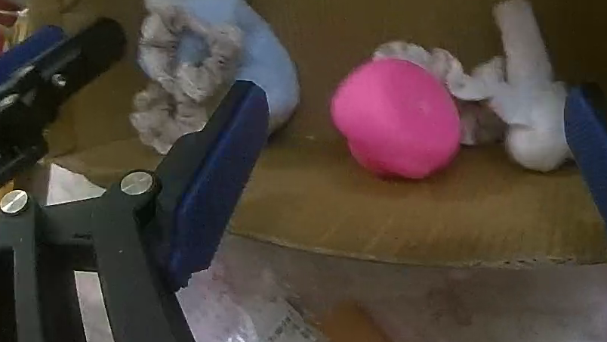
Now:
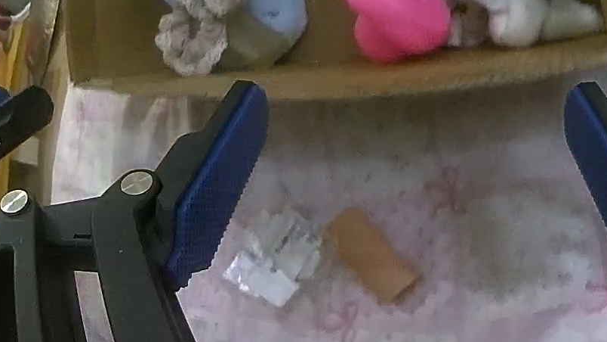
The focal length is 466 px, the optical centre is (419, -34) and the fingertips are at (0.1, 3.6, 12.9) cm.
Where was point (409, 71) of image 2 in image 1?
[409, 207]
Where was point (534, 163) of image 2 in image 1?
[547, 290]
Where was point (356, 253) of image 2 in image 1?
out of view
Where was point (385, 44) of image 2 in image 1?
[383, 163]
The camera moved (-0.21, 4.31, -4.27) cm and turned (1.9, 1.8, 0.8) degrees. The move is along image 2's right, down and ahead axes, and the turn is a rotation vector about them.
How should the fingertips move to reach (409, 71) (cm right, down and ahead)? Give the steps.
Same point in image 1: (409, 207)
Lens distortion: too large to triangulate
Depth by eye ≈ 17.8 cm
Right of the camera = (x − centre x) × depth / focal length = (409 − 419) × 17.8 / 466 = -0.4 cm
Down from the camera = (y − centre y) × depth / focal length = (71 − (-34)) × 17.8 / 466 = 4.0 cm
Offset = (right, down, depth) − fingertips = (-0.4, 4.0, 17.8) − (0.1, 3.6, 12.9) = (-0.5, 0.4, 4.9) cm
If I closed now, would that point be between the fingertips? no
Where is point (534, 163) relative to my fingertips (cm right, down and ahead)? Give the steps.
Same point in image 1: (547, 290)
Lens distortion: too large to triangulate
Depth by eye ≈ 18.3 cm
Right of the camera ≈ 4.9 cm
Down from the camera ≈ 8.4 cm
Offset = (right, down, depth) − fingertips = (4.9, 8.4, 18.3) − (0.1, 3.6, 12.9) = (4.8, 4.8, 5.4) cm
If I closed now, would that point be between the fingertips? no
